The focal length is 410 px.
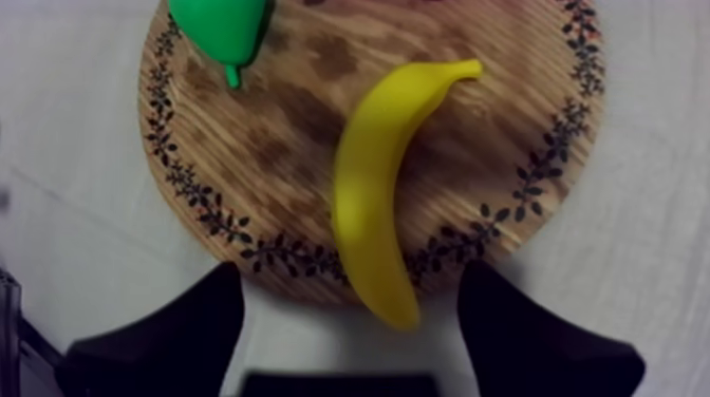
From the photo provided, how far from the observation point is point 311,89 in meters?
0.238

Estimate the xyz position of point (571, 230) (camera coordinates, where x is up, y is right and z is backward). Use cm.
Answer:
(-1.8, 11.6, -21.3)

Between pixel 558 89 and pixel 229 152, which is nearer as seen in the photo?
pixel 558 89

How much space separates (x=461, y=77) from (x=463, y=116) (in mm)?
22

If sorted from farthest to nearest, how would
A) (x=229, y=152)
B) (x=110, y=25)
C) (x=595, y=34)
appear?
(x=110, y=25), (x=229, y=152), (x=595, y=34)

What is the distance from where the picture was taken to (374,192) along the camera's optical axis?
19.7 centimetres

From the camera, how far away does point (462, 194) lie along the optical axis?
21.6 centimetres

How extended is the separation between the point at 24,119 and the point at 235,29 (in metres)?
0.260

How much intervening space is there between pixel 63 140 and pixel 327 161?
0.777 ft

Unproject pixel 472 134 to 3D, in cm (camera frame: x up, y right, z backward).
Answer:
(3.6, 5.8, -21.9)

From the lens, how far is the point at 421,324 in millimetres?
225

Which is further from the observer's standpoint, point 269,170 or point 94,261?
point 94,261

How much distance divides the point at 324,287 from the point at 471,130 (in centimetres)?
11.9

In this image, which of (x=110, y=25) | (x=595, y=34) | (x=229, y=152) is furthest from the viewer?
(x=110, y=25)

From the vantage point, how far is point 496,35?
0.217 m

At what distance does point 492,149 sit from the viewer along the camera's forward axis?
0.215 metres

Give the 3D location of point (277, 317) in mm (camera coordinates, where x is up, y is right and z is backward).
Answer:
(-71, -54, -238)

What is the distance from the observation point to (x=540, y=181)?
207 mm

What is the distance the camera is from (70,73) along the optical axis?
27.6 cm

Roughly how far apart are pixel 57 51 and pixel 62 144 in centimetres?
9.5

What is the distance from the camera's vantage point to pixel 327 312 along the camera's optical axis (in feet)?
0.767

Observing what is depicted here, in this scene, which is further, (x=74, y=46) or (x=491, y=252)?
(x=74, y=46)
